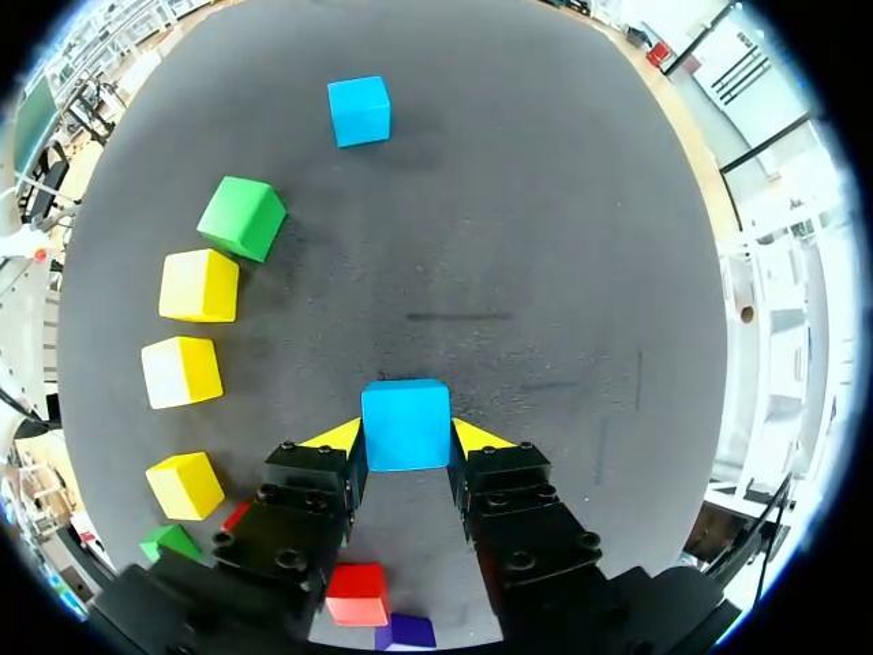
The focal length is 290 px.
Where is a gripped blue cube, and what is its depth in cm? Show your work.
Location: (407, 412)
Opposite edges: (364, 425), (449, 425)
Apparent size = 449 - 364 = 85 px
Physical size: about 2.9 cm
Depth = focal length * physical size / apparent size = 290 * 2.9 / 85 = 9.9 cm
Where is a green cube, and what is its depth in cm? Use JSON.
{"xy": [240, 221], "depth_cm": 10.3}
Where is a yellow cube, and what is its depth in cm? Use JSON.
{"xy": [198, 285], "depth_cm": 9.7}
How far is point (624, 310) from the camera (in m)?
0.147
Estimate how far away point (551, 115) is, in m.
0.161
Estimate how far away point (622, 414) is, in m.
0.140
